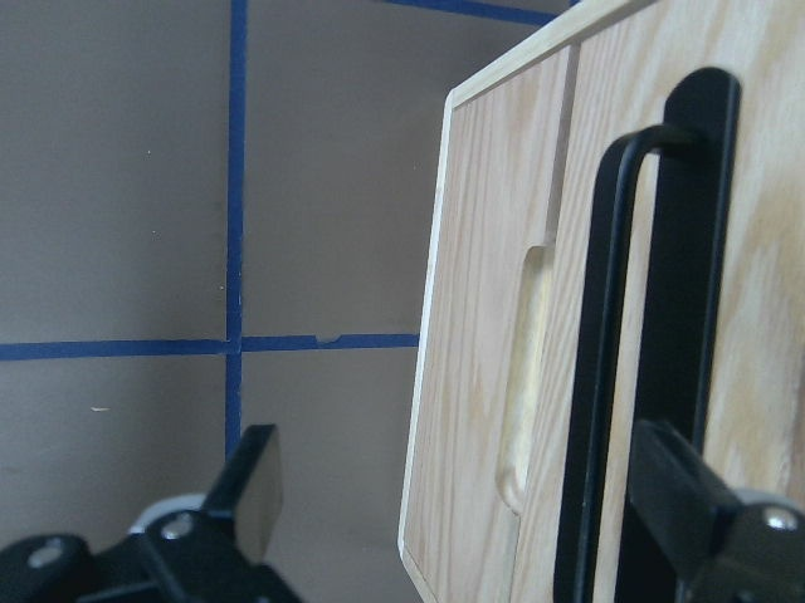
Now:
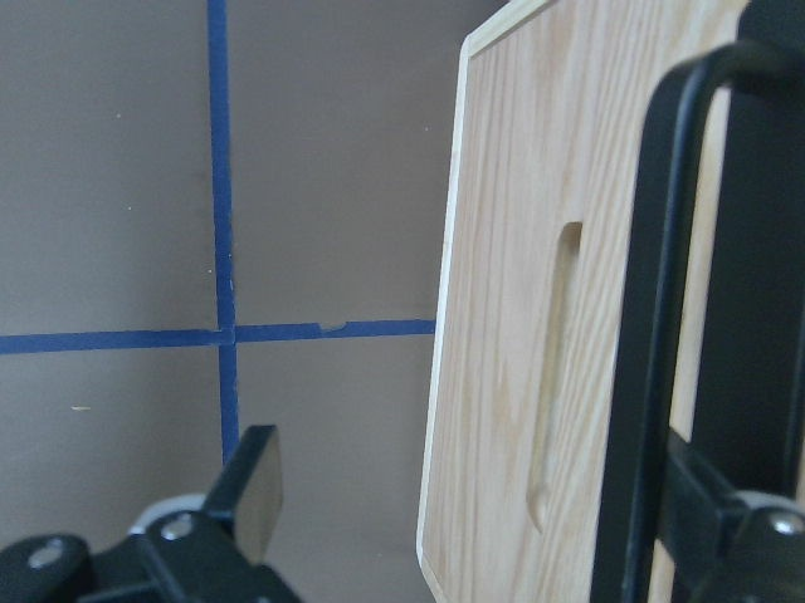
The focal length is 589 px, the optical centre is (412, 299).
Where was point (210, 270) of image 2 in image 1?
[221, 286]
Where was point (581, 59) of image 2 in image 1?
[542, 118]
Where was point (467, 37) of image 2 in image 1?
[451, 91]
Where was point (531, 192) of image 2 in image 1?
[502, 223]
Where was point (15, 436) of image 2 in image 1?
[40, 433]
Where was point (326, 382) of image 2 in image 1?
[321, 388]
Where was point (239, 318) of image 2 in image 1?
[245, 330]
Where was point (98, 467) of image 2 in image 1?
[113, 463]
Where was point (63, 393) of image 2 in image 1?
[85, 395]
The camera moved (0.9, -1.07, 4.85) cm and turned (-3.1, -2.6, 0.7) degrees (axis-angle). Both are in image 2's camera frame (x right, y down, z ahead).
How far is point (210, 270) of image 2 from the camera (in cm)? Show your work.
In image 1: (221, 286)
Lens distortion: small
Corrected for the turn = (221, 286) rotated by (3.1, 2.6, -0.7) degrees = (249, 257)
Shift in x = 249 - 210 = 39 px
Pixels from centre = 249 - 412 = -163 px
Depth = (focal length * move right - pixels from centre * move ahead) / shift = (589 * 0.9 - (-163) * 4.85) / 39 = (530.1 - (-790.55)) / 39 = 1320.65 / 39 = 33.9 cm
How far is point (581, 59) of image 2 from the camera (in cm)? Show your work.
In image 1: (542, 118)
Lens distortion: small
Corrected for the turn = (542, 118) rotated by (3.1, 2.6, -0.7) degrees = (571, 78)
Shift in y = 78 - 59 = 19 px
Pixels from centre = 78 - 299 = -221 px
Depth = (focal length * move down - pixels from centre * move ahead) / shift = (589 * (-1.07) - (-221) * 4.85) / 19 = (-630.23 - (-1071.85)) / 19 = 441.62 / 19 = 23.2 cm
